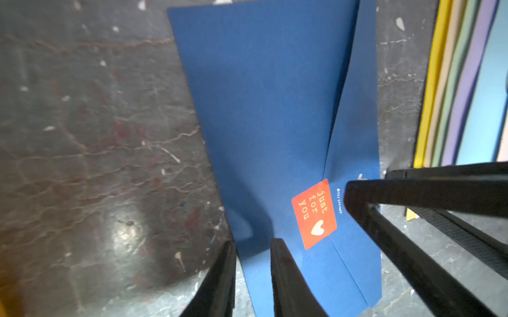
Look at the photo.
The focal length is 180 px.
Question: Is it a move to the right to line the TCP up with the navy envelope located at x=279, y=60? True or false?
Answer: True

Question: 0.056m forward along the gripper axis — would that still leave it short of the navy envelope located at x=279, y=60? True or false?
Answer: False

